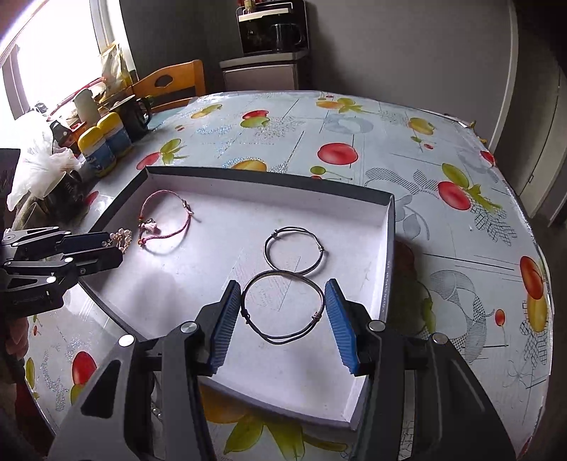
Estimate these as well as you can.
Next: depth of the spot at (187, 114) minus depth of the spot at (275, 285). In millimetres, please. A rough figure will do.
305 mm
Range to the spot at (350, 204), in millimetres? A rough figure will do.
183 mm
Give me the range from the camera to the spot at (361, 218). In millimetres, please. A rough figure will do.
188 mm
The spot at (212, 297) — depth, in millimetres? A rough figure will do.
163 mm
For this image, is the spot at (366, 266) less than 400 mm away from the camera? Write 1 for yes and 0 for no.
1
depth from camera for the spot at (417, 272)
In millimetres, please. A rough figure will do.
158 mm
